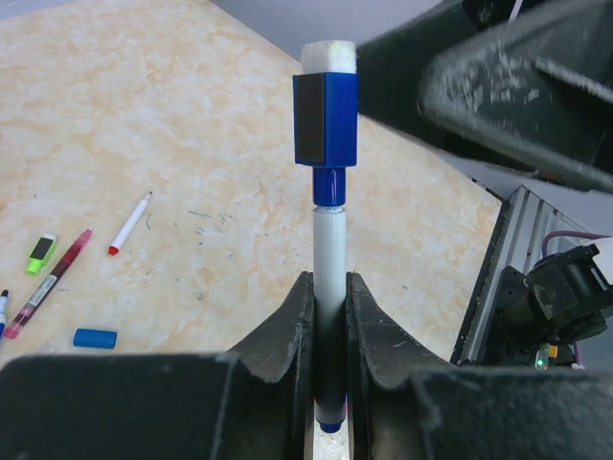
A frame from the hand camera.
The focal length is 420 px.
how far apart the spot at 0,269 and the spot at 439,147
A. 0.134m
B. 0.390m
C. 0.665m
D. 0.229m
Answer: B
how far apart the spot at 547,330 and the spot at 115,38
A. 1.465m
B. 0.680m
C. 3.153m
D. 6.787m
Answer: B
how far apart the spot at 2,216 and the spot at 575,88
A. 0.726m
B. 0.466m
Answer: B
